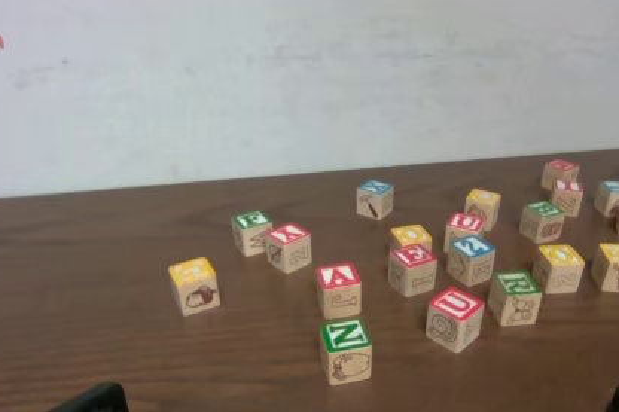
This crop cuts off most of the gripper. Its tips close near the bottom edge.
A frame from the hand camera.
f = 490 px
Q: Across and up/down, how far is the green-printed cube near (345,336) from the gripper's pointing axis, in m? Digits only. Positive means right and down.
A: [-0.011, 0.122]
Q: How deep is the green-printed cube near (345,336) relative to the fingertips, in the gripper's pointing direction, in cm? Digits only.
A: 18.4
